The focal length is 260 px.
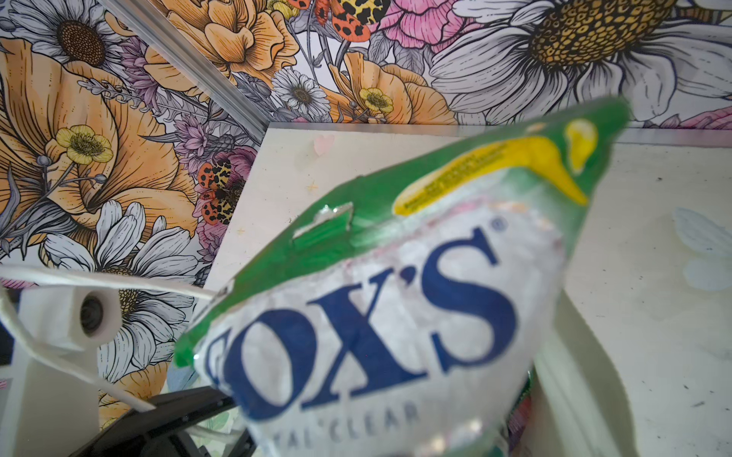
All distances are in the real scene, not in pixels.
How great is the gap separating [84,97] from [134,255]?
0.25 m

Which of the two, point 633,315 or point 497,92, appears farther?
point 497,92

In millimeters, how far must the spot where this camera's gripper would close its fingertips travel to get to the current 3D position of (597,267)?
345

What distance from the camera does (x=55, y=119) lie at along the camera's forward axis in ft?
1.24

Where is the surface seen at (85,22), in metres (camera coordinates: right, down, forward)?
(-0.409, -0.302, 0.383)

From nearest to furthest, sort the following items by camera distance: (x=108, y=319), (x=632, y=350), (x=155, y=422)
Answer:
(x=155, y=422), (x=108, y=319), (x=632, y=350)

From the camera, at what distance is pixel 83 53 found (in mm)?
388

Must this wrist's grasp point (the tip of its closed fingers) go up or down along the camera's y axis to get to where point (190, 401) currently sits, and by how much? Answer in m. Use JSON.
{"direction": "down", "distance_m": 0.030}

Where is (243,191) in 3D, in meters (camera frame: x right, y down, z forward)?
(-0.273, -0.104, 0.605)

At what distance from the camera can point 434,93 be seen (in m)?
0.39

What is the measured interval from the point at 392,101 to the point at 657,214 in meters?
0.37

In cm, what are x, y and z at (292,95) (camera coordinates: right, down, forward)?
(-13.5, -26.8, 51.4)

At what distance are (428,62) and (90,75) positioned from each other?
1.686ft

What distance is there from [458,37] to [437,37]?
2.4 centimetres

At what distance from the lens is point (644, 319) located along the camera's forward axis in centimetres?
27.1

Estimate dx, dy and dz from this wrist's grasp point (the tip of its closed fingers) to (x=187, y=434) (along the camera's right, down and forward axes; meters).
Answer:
(-0.098, 0.052, 0.049)

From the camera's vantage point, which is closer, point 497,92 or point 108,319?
point 108,319

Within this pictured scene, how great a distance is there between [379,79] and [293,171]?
25.8cm

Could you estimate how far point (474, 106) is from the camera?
38.4 centimetres

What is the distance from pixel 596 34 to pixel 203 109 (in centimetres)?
63.5

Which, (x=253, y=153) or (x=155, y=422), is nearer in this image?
(x=155, y=422)

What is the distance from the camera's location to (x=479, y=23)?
0.28m

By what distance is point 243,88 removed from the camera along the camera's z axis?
1.806ft

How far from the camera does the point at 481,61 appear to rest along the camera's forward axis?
316mm

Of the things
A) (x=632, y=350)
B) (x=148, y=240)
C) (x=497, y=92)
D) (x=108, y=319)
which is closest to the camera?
(x=108, y=319)

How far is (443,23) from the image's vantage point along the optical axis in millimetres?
291

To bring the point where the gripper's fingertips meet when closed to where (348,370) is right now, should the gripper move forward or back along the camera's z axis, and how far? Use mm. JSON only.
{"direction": "back", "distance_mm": 42}
